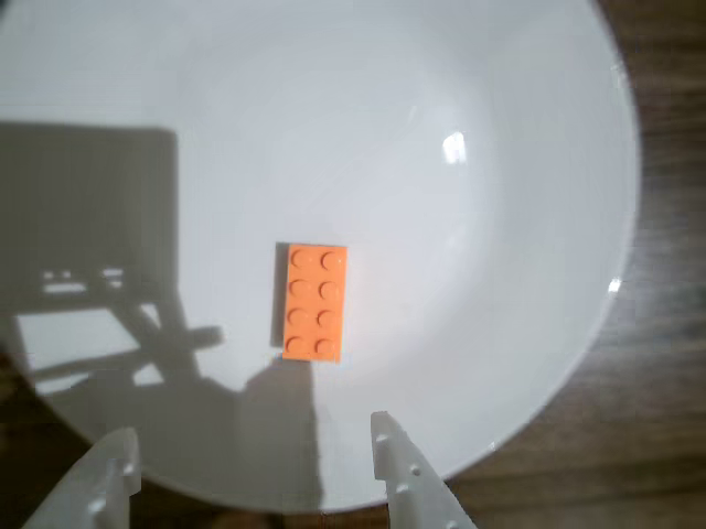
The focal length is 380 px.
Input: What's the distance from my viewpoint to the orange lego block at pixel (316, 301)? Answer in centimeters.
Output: about 12 centimeters
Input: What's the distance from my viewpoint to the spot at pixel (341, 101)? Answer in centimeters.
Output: about 13 centimeters
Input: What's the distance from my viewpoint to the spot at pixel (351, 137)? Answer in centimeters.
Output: about 13 centimeters
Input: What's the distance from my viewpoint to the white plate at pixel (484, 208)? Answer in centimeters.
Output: about 13 centimeters
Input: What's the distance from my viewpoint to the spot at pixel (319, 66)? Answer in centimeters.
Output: about 13 centimeters
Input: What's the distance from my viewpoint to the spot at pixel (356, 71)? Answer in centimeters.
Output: about 13 centimeters
